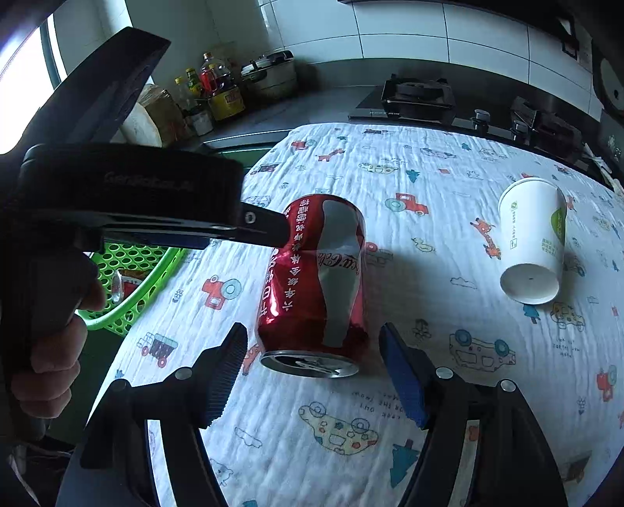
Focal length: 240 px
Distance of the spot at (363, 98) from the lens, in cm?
I'd estimate 58.0 cm.
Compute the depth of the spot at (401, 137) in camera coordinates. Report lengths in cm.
33.4 cm or so.
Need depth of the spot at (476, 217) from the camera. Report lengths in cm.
19.7 cm.
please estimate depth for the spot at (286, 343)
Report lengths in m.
Estimated at 0.101 m.
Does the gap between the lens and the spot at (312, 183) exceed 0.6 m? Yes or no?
No
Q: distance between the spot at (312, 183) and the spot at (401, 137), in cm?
Looks like 19.0 cm.
